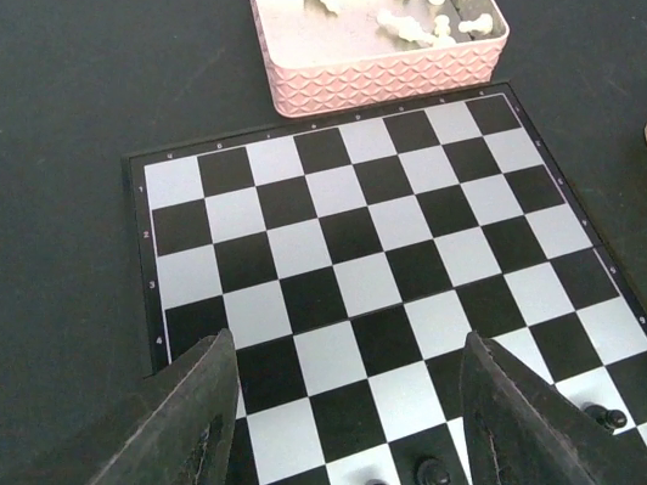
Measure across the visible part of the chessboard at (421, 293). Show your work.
Physical size ~ 27.1 cm
Edge pixels: (149, 329), (617, 268)
Size in the image = sqrt((617 - 149)**2 + (329 - 268)**2) = 472 px
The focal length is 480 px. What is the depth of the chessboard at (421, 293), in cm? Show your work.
Depth = focal length * physical size / size in the image = 480 * 27.1 / 472 = 27.6 cm
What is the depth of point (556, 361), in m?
0.26
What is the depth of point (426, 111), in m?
0.34
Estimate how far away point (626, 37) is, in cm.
41.4
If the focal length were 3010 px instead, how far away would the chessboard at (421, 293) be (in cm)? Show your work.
Depth = focal length * physical size / size in the image = 3010 * 27.1 / 472 = 172.8 cm
